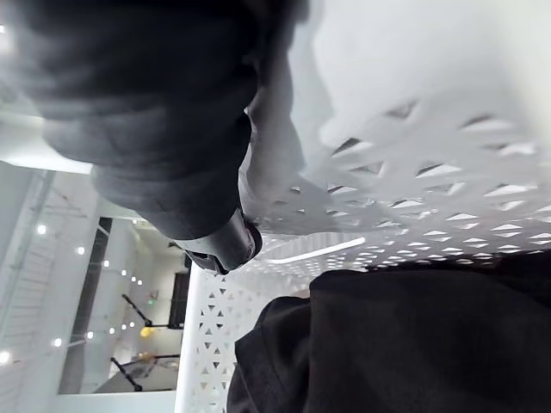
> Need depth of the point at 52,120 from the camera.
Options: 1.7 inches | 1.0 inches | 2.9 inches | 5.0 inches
1.7 inches
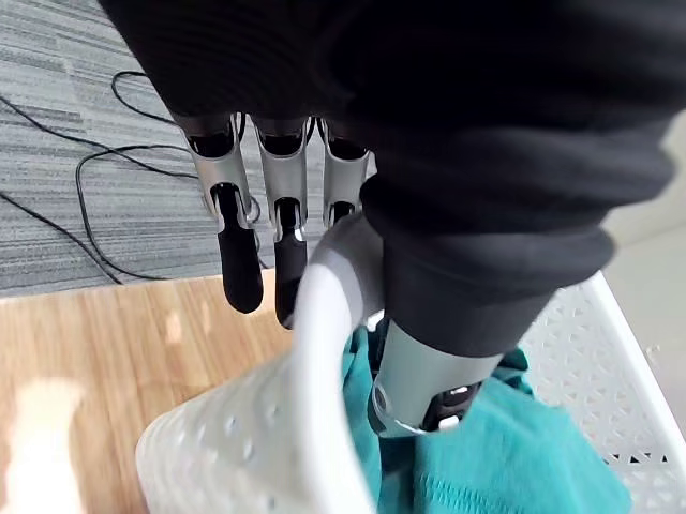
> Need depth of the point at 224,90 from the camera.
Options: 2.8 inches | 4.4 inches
2.8 inches
